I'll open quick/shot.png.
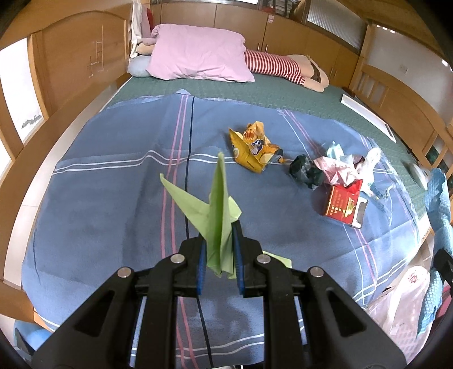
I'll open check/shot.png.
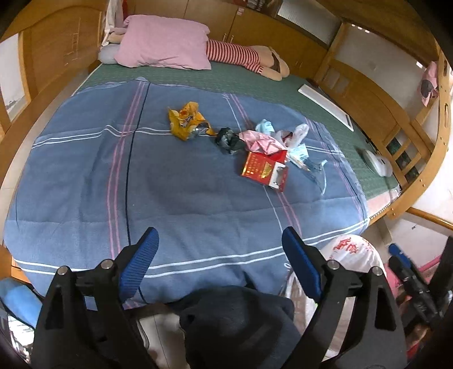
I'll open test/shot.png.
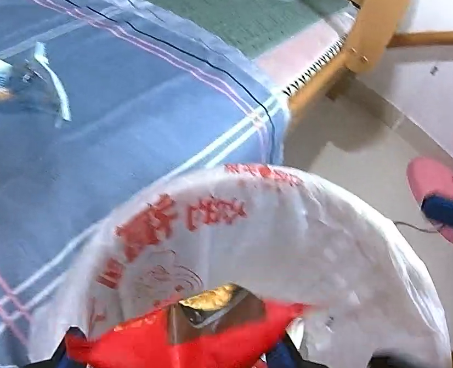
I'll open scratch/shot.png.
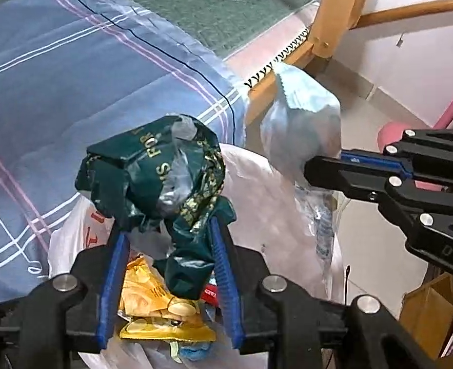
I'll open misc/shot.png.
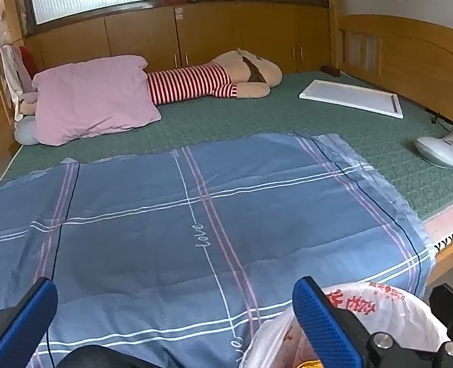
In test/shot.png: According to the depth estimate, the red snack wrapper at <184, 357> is 3.5in from the camera.
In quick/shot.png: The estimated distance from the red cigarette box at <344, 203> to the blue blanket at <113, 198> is 15.7in.
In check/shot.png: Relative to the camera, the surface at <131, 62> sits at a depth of 23.4in.
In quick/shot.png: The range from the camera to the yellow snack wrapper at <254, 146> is 12.5in.
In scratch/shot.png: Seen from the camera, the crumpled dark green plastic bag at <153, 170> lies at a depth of 4.0in.
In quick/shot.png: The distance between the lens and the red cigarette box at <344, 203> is 10.0in.
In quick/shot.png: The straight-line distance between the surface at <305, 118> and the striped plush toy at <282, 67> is 23.0in.
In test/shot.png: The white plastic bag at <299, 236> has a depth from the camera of 11.2in.
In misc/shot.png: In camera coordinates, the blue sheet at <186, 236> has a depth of 21.1in.
